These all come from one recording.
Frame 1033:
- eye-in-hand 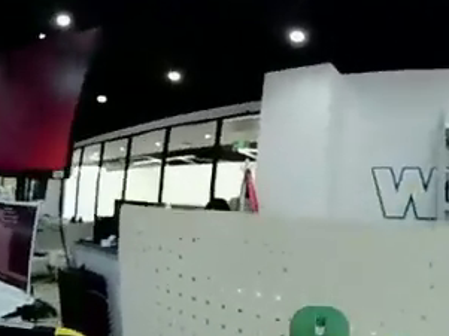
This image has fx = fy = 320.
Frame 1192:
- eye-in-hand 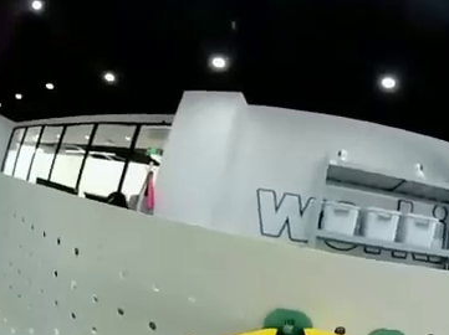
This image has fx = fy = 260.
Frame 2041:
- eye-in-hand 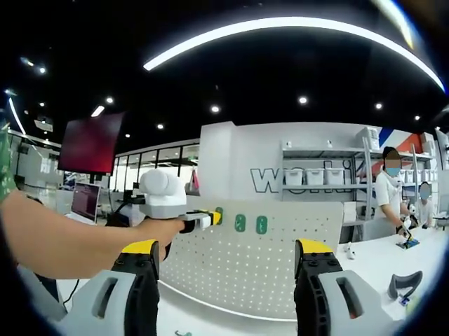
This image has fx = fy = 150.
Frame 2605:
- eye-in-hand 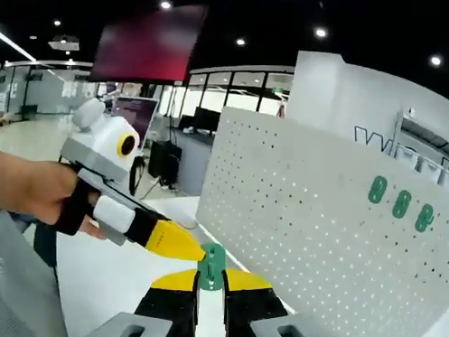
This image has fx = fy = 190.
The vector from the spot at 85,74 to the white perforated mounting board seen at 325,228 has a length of 7.23 m.
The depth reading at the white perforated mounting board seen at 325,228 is 0.30 m.
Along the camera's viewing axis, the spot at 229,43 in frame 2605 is 3.69 m out.
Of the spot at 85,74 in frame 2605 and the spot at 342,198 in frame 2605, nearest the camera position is the spot at 342,198 in frame 2605.
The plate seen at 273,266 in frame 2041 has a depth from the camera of 0.29 m.
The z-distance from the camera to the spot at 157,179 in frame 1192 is 2.70 m.
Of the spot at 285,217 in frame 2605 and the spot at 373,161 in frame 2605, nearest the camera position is the spot at 373,161 in frame 2605.
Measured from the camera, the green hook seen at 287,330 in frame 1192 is 0.11 m away.
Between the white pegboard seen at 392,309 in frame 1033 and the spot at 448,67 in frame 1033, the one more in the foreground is the white pegboard seen at 392,309 in frame 1033.
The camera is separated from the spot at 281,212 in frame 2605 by 0.37 m.
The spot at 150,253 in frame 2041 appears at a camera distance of 0.08 m.
